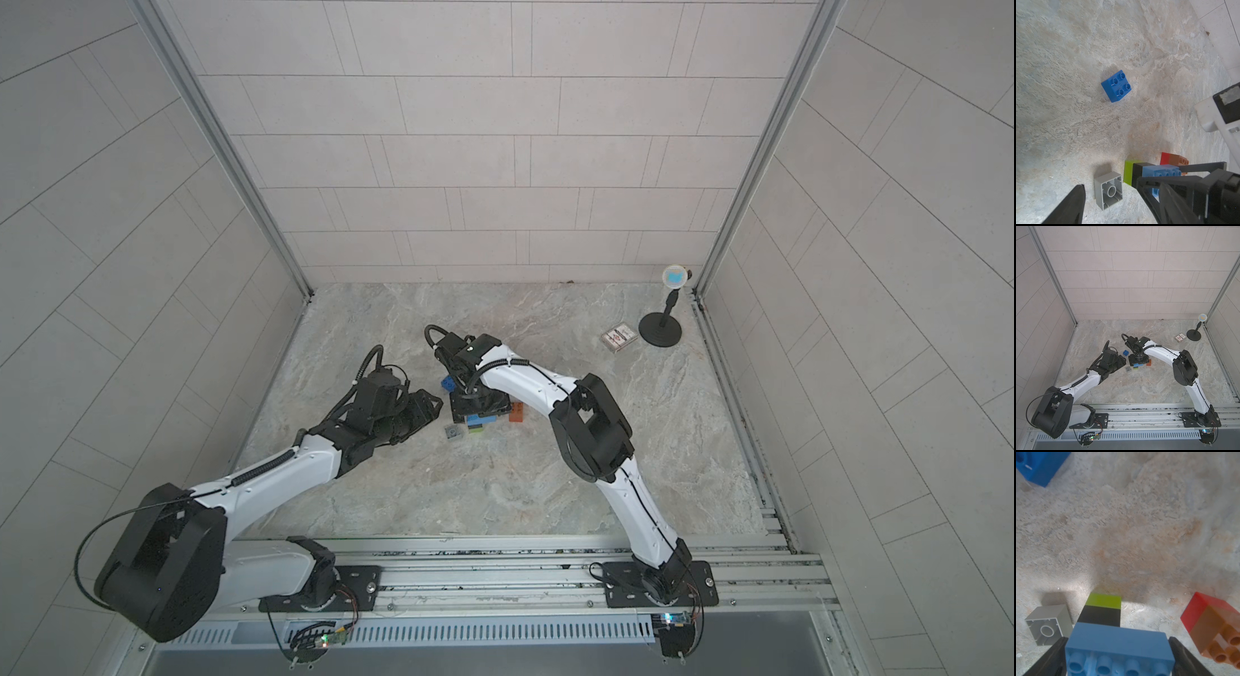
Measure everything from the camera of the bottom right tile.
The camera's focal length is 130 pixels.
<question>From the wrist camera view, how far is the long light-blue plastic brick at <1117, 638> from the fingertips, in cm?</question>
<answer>2.4</answer>
